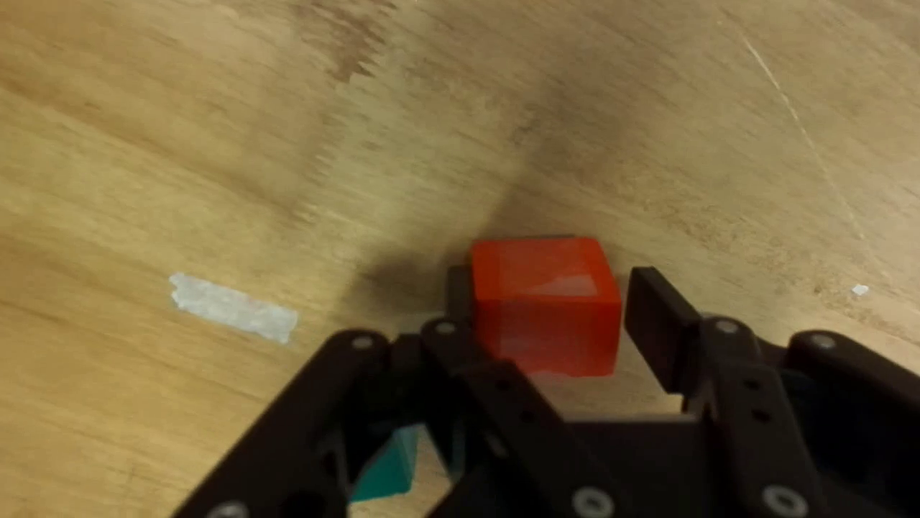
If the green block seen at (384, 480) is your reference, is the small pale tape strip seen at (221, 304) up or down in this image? Up.
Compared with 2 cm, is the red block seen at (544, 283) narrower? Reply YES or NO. NO.
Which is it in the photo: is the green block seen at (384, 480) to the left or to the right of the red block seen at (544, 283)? Left.
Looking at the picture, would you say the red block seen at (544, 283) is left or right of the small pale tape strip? Right.
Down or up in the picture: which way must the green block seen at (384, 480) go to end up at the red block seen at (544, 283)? Up.
